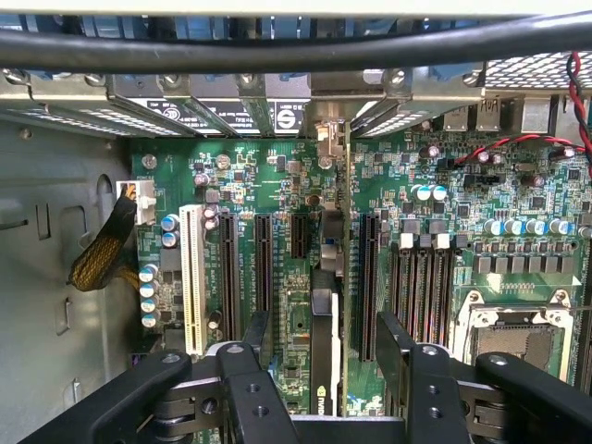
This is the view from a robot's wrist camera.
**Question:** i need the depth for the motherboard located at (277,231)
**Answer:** Estimated at 0.21 m.

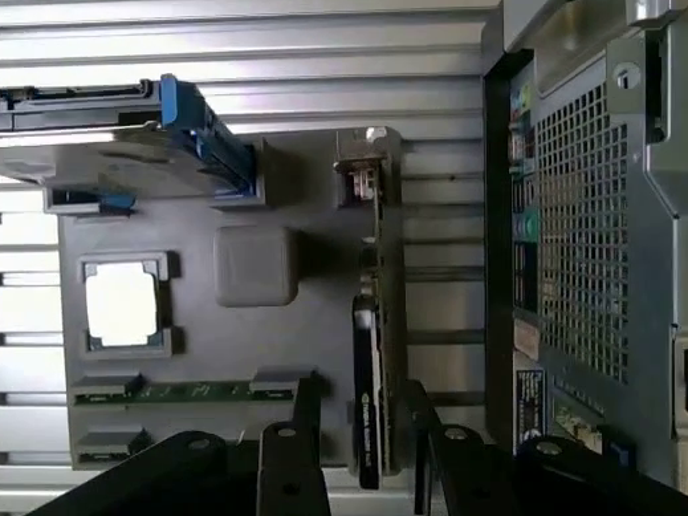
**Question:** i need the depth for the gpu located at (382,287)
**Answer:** Estimated at 0.26 m.

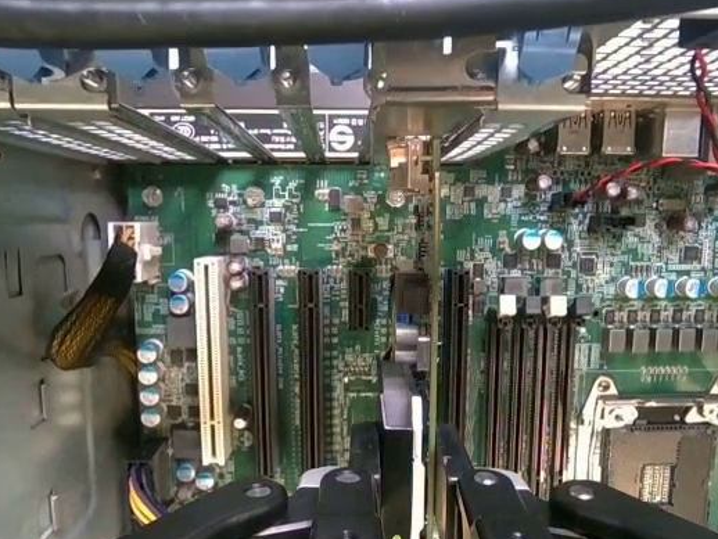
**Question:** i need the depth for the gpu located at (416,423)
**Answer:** Estimated at 0.14 m.

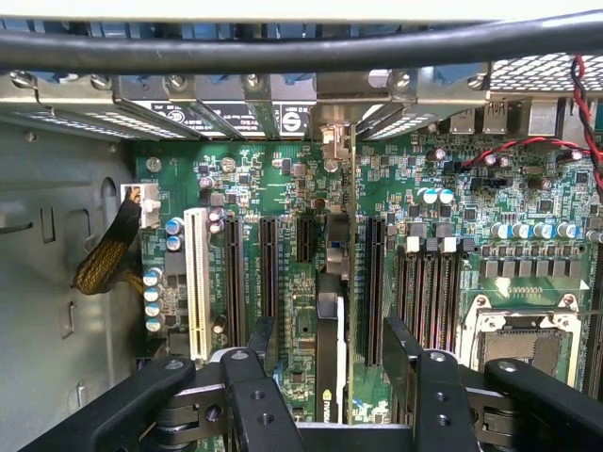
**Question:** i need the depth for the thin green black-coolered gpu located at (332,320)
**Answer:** Estimated at 0.14 m.

